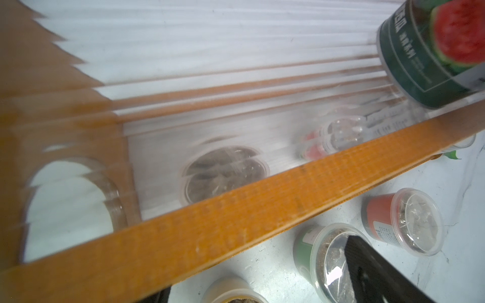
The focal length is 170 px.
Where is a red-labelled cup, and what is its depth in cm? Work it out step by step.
Pixel: (401, 216)
Endpoints: (394, 244), (417, 189)
Apparent size = sqrt((417 - 394)^2 + (244 - 189)^2) = 60 px
Actual size ≈ 7.6 cm
Depth = focal length * actual size / apparent size = 170 * 7.6 / 60 = 21.5 cm
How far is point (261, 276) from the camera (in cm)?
20.7
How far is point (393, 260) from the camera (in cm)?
26.6
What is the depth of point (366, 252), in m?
0.08
